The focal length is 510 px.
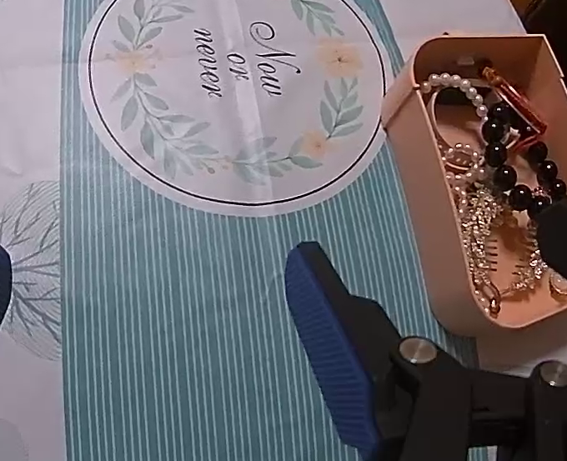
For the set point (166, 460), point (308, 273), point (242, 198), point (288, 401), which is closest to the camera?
point (308, 273)

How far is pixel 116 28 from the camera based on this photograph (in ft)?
0.996

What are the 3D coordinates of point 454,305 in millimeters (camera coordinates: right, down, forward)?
(95, 44, 273)

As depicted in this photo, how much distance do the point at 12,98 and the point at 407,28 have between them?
11.15 inches

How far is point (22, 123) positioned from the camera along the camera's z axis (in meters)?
0.271

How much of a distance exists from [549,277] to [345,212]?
157 millimetres

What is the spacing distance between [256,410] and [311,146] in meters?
0.156

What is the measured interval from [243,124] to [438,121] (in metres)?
0.134

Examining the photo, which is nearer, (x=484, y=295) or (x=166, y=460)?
(x=166, y=460)

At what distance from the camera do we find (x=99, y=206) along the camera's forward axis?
0.270 m

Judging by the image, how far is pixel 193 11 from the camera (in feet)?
1.052

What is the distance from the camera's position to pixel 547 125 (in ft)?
1.105

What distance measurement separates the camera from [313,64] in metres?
0.327

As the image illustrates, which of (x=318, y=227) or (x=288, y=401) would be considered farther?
(x=318, y=227)

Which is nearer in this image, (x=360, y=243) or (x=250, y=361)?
(x=250, y=361)

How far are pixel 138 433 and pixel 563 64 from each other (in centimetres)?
127.0

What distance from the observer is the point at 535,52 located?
0.330 metres

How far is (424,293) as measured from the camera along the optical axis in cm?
29.9

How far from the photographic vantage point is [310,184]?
302 millimetres

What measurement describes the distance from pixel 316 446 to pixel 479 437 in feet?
0.640

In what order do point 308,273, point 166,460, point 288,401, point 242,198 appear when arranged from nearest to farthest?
point 308,273, point 166,460, point 288,401, point 242,198

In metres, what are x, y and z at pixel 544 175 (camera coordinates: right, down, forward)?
(0.188, -0.027, 0.333)

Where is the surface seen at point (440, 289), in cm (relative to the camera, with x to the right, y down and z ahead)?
(9.0, 3.7, 28.4)
